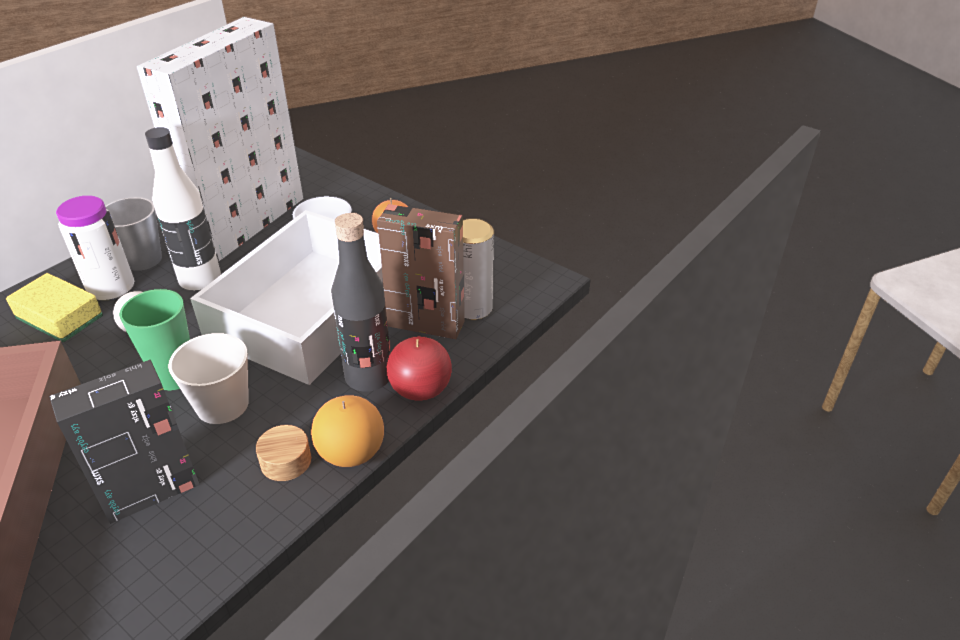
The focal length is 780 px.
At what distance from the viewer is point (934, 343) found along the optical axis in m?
2.441

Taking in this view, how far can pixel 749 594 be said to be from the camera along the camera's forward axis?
1795mm

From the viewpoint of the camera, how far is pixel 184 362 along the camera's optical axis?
92.1cm

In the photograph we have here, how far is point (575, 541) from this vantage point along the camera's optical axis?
0.726m

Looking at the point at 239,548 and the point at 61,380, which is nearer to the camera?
the point at 239,548

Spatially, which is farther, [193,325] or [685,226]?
[685,226]

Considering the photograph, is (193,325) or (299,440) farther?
(193,325)

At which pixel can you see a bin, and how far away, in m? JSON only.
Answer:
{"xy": [283, 298], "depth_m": 1.101}

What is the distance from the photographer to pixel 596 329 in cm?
58.8

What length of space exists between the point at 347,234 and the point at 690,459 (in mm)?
518

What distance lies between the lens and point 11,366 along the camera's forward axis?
0.921 m

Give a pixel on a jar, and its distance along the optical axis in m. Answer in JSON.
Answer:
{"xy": [95, 247], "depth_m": 1.041}

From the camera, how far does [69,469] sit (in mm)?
876

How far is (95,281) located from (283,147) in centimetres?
34.1

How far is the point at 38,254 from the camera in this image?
130.0 centimetres

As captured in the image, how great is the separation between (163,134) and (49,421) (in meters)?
0.374

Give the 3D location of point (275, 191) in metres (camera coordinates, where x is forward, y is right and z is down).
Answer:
(1.235, -0.322, -0.202)

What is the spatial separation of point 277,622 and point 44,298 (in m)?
0.997

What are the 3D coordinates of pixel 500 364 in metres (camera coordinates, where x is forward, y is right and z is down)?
(1.020, 0.027, 0.058)
